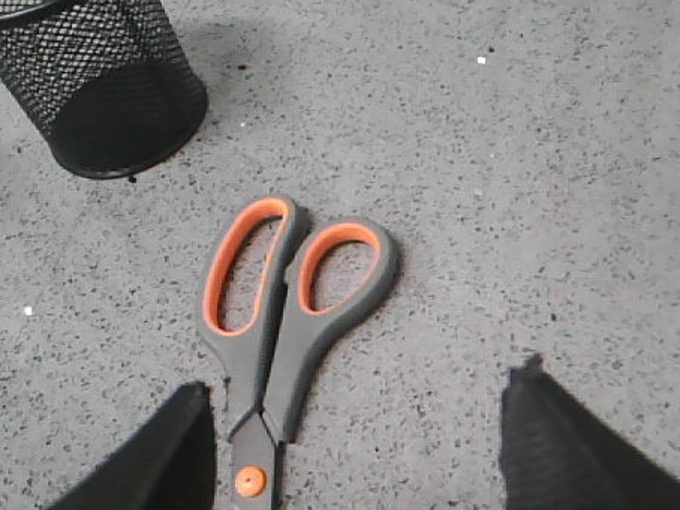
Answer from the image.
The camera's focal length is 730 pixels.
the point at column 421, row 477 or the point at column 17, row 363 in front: The point at column 421, row 477.
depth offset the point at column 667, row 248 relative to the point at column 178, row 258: -5.0 cm.
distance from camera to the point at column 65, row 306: 31.8 cm.
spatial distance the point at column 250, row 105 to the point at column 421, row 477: 20.7 cm.
